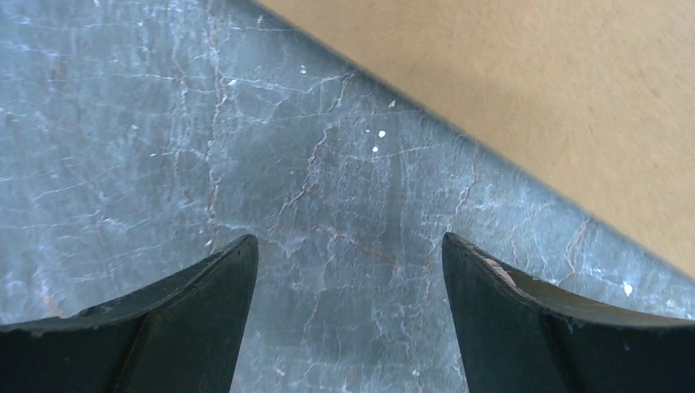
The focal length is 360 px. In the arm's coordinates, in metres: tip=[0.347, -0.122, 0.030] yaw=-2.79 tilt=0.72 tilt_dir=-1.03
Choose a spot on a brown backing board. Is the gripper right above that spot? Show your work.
Brown backing board: at (558, 77)
Going straight down, the gripper lands at: (355, 229)
Error right in the picture ≈ 0.082 m
Error up in the picture ≈ 0.066 m
Picture right, in the arm's axes = (cos(yaw), sin(yaw)) = (cos(-2.79), sin(-2.79)) = (-0.939, -0.344)
Picture up, in the arm's axes = (-sin(yaw), cos(yaw)) = (0.344, -0.939)
Move = error right · picture right + error up · picture up = 0.082 · (-0.939, -0.344) + 0.066 · (0.344, -0.939) = (-0.054, -0.090) m
Target = tip + move = (0.347, -0.122) + (-0.054, -0.090) = (0.293, -0.212) m
Distance to move = √((-0.054)² + (-0.090)²) = 0.105 m
Lined up (within 0.02 m)? 0.105 ≥ 0.02, so no
